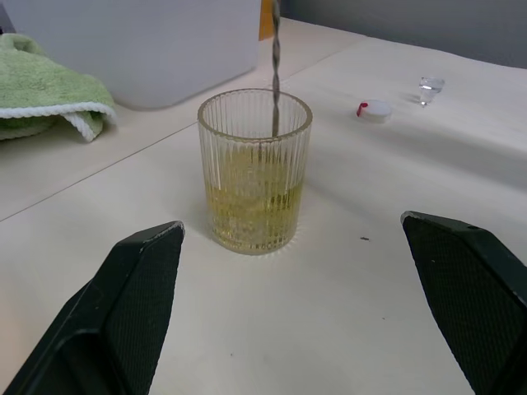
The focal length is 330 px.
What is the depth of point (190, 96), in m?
0.414
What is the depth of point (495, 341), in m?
0.063
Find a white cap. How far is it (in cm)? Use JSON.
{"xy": [375, 111], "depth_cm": 38.2}
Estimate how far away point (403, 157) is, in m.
0.328
